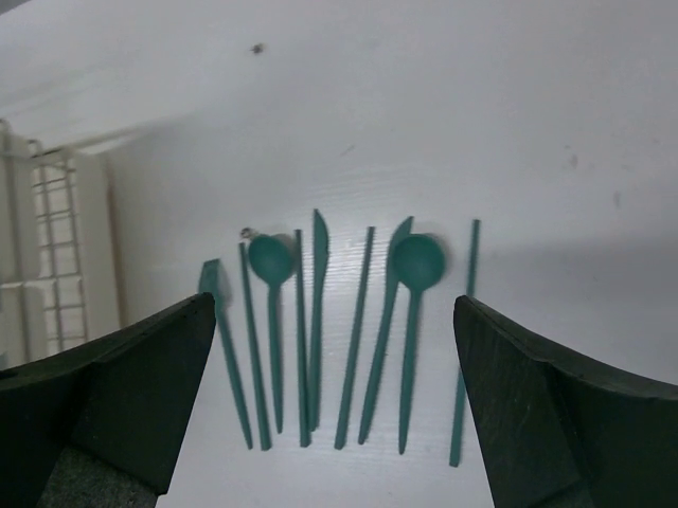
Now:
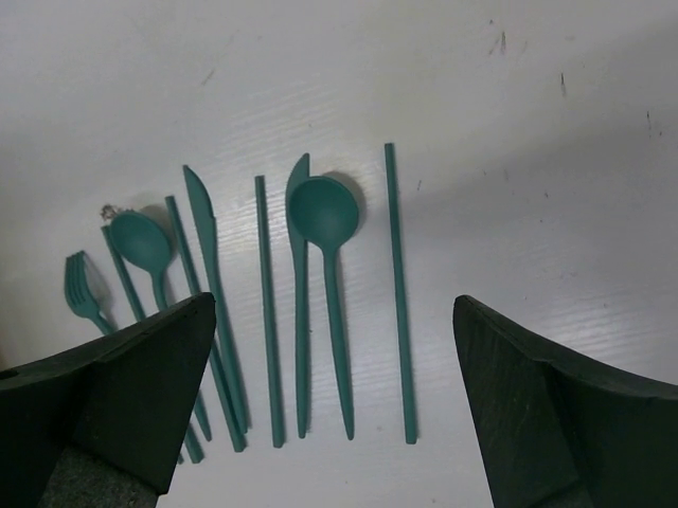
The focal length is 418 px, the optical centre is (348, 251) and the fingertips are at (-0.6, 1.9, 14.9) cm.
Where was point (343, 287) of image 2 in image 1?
[421, 323]
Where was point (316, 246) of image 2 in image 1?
[406, 287]
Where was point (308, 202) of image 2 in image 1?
[408, 253]
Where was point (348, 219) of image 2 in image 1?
[435, 270]
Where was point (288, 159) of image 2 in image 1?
[397, 218]
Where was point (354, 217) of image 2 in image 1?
[440, 270]
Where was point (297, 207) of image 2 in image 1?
[398, 255]
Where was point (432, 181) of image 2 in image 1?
[505, 253]
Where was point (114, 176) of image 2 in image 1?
[259, 207]
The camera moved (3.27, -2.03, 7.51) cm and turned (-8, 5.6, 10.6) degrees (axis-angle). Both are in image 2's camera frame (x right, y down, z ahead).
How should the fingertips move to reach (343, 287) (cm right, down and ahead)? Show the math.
Same point in image 1: (421, 323)
Lens distortion: small
Without the rotation = (421, 323) rotated by (8, -5.6, -10.6) degrees = (385, 253)
Shift in x = 385 - 343 = 42 px
Pixels from centre = 385 - 348 = 37 px
Depth = (focal length * move right - pixels from centre * move ahead) / shift = (418 * 3.27 - 37 * 7.51) / 42 = (1366.86 - 277.87) / 42 = 1088.99 / 42 = 25.9 cm
Right of the camera = (x - centre x) * depth / focal length = (343 - 348) * 25.9 / 418 = -0.3 cm
Down from the camera = (y - centre y) * depth / focal length = (287 - 251) * 25.9 / 418 = 2.2 cm
From the fingertips = (right, down, depth) - fingertips = (-0.3, 2.2, 25.9) - (-0.6, 1.9, 14.9) = (0.3, 0.3, 11.0) cm
Would the fingertips close on that exact spot? no
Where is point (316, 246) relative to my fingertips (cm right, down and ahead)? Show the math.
Same point in image 1: (406, 287)
Lens distortion: small
Without the rotation = (406, 287) rotated by (8, -5.6, -10.6) degrees = (365, 221)
Shift in x = 365 - 316 = 49 px
Pixels from centre = 365 - 348 = 17 px
Depth = (focal length * move right - pixels from centre * move ahead) / shift = (418 * 3.27 - 17 * 7.51) / 49 = (1366.86 - 127.67) / 49 = 1239.19 / 49 = 25.3 cm
Right of the camera = (x - centre x) * depth / focal length = (316 - 348) * 25.3 / 418 = -1.9 cm
Down from the camera = (y - centre y) * depth / focal length = (246 - 251) * 25.3 / 418 = -0.3 cm
From the fingertips = (right, down, depth) - fingertips = (-1.9, -0.3, 25.3) - (-0.6, 1.9, 14.9) = (-1.3, -2.2, 10.4) cm
Would the fingertips close on that exact spot? no
